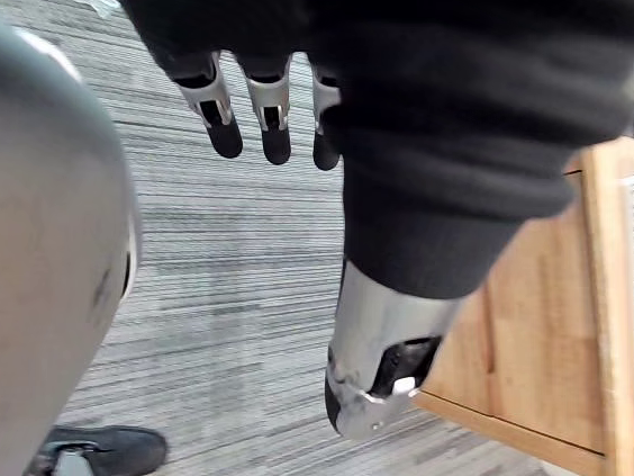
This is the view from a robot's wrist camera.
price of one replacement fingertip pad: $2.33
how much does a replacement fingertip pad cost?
one replacement fingertip pad costs $2.33.
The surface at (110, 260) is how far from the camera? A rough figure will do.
~124 mm
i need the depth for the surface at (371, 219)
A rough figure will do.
~68 mm
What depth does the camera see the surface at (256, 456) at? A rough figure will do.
~579 mm
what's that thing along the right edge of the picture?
it's a piece of wooden furniture that looks like a cabinet.
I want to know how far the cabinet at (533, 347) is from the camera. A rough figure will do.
~445 mm
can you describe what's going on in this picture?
a robot hand with black and silver fingers hangs over a grey streaky floor. there's a wooden piece of furniture on the right and a big smooth grey rounded shape on the left. a dark shoe-like thing shows in the bottom left corner.
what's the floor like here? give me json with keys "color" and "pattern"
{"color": "grey", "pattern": "striped"}
